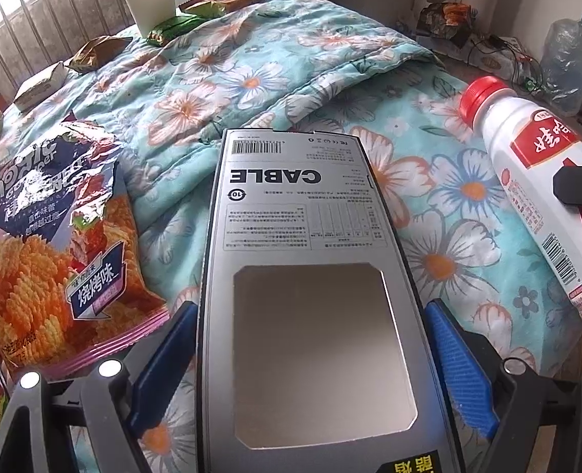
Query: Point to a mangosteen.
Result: This photo doesn't show any mangosteen.
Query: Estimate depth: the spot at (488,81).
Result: 15.1 centimeters
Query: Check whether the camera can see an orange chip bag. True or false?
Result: True
